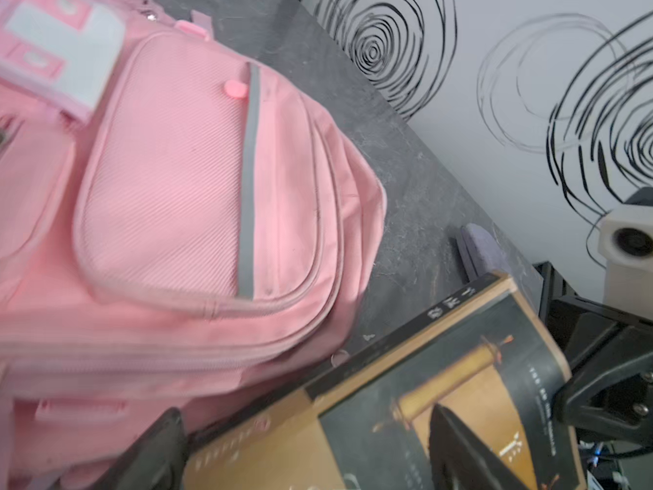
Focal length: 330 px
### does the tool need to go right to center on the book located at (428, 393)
Yes.

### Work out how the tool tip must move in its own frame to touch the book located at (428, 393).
Right by 5.8 centimetres, down by 4.6 centimetres, forward by 4.6 centimetres.

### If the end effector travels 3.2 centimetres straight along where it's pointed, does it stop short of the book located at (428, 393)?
Yes.

